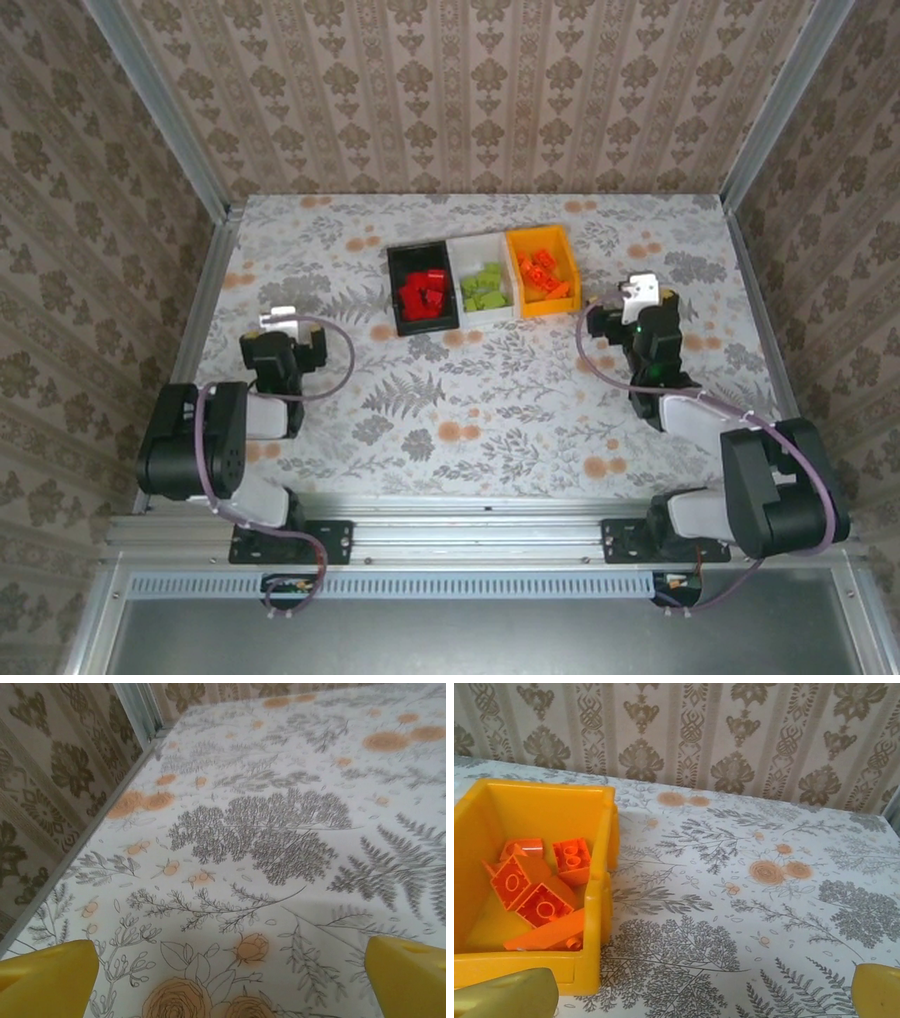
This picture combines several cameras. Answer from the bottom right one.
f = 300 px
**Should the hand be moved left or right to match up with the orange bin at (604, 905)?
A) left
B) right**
A)

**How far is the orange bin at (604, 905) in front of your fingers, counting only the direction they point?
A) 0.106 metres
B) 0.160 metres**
A)

